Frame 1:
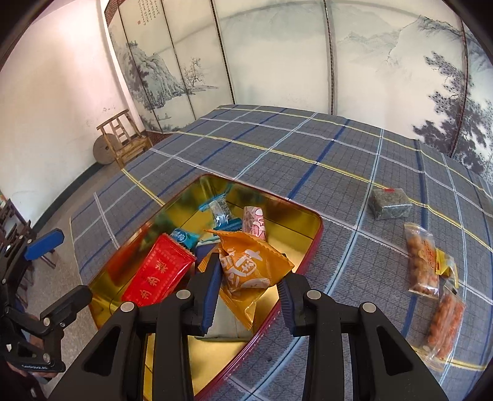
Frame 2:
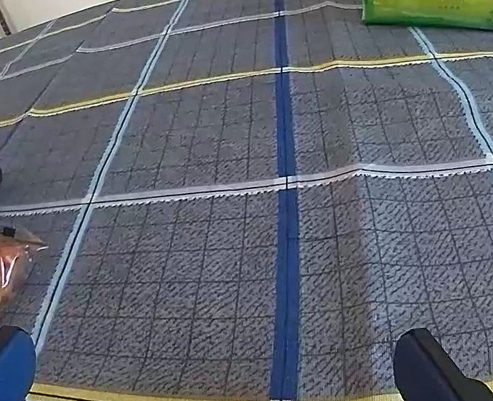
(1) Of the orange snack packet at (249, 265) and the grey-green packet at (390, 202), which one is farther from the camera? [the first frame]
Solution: the grey-green packet
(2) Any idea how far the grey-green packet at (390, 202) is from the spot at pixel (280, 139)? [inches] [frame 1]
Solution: 10.7 inches
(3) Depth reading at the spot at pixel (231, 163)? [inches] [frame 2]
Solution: 9.0 inches
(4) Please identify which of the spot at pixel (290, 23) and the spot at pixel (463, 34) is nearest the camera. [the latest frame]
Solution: the spot at pixel (463, 34)
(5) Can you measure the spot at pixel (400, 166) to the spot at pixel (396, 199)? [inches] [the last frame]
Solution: 0.9 inches
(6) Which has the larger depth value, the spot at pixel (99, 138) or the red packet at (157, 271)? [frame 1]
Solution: the spot at pixel (99, 138)
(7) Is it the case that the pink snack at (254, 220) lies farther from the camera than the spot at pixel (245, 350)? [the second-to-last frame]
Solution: yep
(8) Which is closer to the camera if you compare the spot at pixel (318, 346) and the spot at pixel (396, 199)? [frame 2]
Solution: the spot at pixel (318, 346)
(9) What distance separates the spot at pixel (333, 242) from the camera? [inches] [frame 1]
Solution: 8.1 inches
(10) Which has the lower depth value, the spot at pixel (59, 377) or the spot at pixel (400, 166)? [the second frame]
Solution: the spot at pixel (59, 377)
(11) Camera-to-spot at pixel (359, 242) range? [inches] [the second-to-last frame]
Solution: 7.8 inches
